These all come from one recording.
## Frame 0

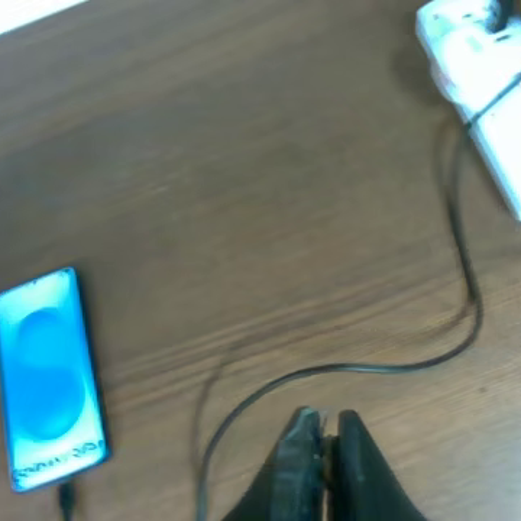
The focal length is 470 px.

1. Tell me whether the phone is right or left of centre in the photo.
left
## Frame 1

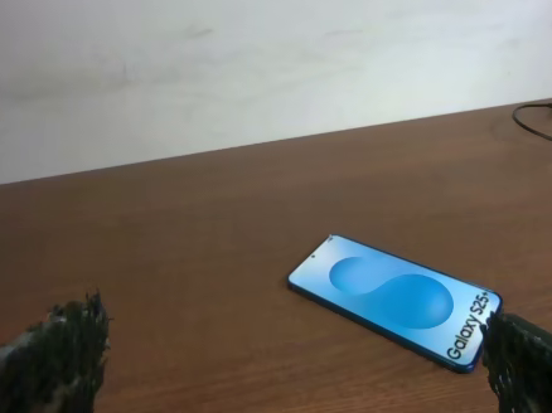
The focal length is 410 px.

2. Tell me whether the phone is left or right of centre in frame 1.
right
